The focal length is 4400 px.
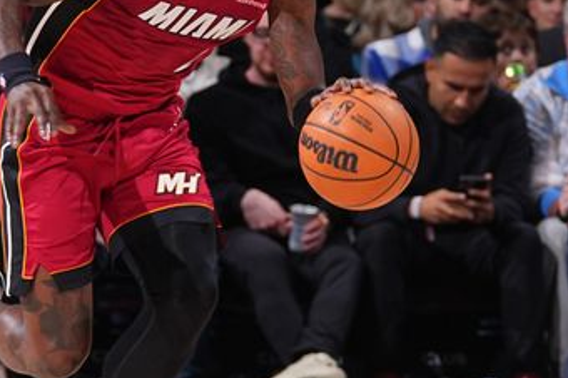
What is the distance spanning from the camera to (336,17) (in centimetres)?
1995

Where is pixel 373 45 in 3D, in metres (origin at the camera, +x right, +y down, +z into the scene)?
(0.38, -0.61, 18.97)

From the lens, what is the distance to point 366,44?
1956 cm

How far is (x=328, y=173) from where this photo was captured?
10.5 m

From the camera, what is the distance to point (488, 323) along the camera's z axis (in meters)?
17.9

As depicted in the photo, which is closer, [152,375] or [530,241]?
[152,375]

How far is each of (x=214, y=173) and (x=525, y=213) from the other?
130cm

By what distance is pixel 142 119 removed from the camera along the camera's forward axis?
1090cm

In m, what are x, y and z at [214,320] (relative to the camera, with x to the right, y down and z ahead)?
(-0.28, 0.52, 17.59)

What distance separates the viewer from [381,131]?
10477 millimetres

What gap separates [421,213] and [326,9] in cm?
301

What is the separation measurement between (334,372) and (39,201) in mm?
5842

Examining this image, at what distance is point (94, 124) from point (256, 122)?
693cm

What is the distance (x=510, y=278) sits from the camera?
56.4 feet

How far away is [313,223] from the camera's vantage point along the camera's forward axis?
17110 millimetres

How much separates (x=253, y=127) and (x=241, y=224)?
410 mm

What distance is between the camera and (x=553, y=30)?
761 inches

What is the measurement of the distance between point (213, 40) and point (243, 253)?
6282 mm

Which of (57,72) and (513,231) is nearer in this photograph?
(57,72)

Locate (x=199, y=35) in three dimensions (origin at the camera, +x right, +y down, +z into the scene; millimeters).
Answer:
(-206, -374, 10776)
